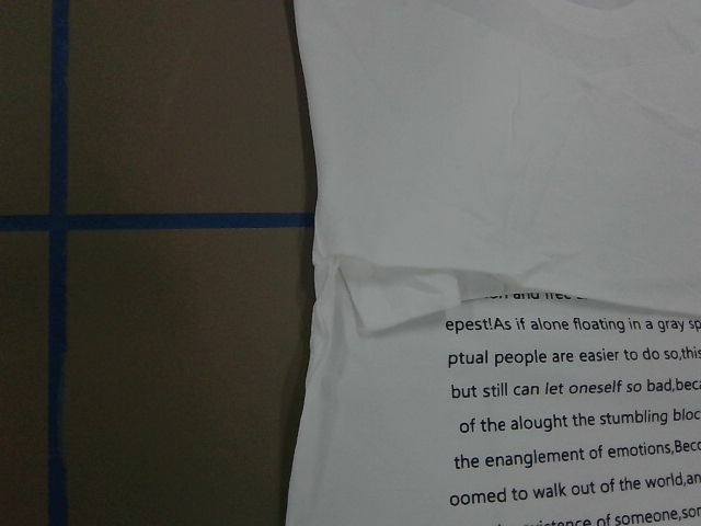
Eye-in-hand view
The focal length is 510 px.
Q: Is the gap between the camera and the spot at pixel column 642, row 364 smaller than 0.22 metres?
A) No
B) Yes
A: A
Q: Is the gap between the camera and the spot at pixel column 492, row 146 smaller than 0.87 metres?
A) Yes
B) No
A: A
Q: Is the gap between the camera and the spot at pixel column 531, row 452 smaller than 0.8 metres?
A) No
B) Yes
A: B
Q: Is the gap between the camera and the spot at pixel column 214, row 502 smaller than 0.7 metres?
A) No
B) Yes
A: B
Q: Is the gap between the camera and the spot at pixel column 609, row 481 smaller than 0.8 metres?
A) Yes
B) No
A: A
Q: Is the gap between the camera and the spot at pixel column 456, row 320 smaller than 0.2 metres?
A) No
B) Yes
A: A
